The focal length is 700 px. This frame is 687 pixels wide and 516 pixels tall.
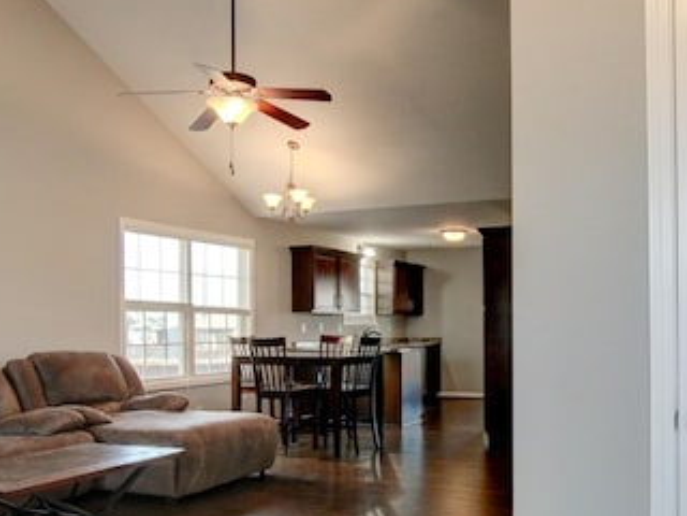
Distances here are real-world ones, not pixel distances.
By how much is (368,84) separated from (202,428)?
2.92 meters

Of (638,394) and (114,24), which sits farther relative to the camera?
(114,24)

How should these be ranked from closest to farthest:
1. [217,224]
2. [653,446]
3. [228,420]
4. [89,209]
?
[653,446] < [228,420] < [89,209] < [217,224]

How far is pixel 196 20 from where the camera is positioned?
561 cm

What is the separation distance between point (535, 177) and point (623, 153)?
23cm

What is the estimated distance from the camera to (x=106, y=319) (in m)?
6.16

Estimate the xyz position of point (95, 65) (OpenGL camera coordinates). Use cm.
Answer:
(-196, 153, -625)

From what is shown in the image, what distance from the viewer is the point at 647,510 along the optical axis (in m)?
1.56

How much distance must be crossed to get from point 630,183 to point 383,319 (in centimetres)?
893

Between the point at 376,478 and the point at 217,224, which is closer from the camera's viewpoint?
the point at 376,478

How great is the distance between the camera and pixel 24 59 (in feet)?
18.7

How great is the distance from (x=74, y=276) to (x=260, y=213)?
92.1 inches

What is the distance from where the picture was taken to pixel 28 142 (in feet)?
18.6

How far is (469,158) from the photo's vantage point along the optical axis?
20.6 feet

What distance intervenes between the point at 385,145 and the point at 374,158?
243 mm

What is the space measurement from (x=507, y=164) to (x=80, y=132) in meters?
3.53

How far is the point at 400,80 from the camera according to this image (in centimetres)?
559

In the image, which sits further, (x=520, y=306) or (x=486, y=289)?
(x=486, y=289)

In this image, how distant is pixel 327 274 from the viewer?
8.64 m

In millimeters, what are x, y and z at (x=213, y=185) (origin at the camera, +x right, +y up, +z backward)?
(-1257, 692, -7417)

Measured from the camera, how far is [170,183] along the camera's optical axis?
689 centimetres

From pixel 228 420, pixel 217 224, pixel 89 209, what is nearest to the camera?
pixel 228 420

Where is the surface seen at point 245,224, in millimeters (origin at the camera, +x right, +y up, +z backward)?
(-999, 327, -7783)
